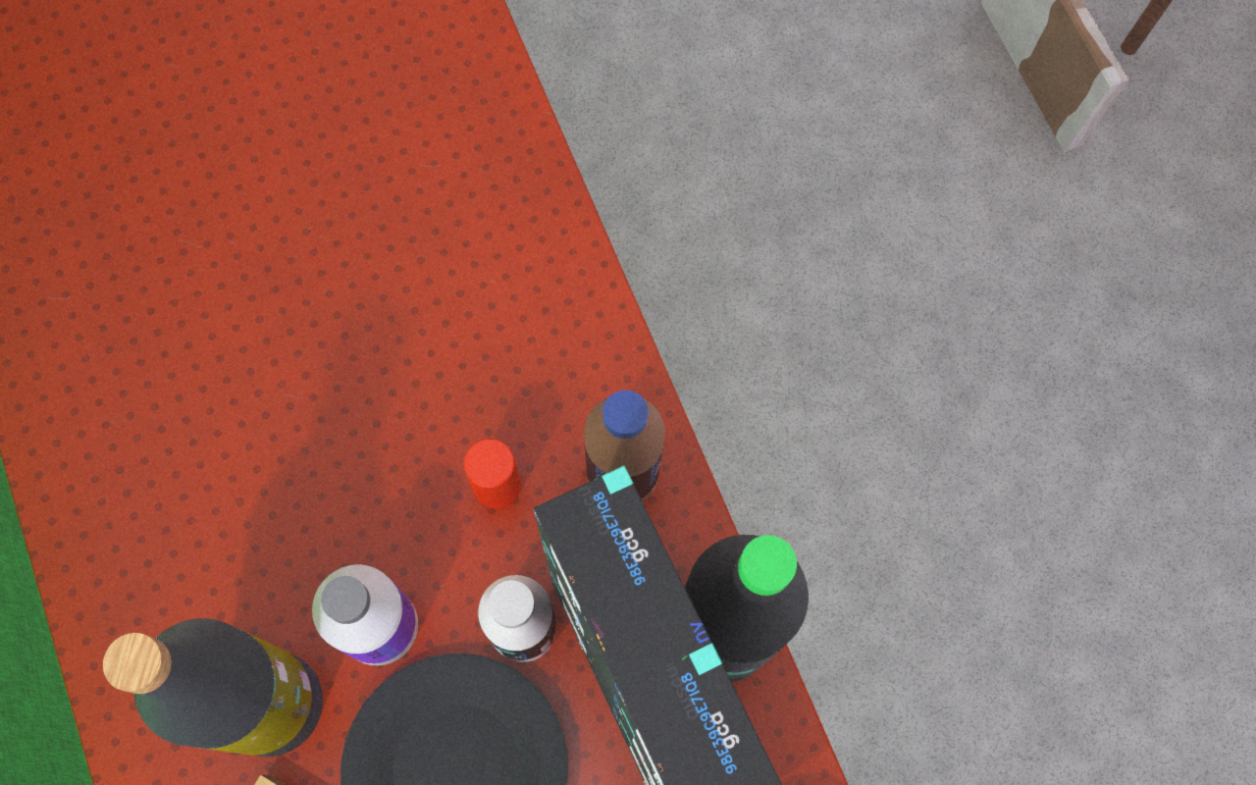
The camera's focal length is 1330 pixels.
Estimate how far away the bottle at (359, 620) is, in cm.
88.2
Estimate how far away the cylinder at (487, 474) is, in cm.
93.1
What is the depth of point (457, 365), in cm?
106.1
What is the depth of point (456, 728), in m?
0.975
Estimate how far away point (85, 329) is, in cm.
106.6
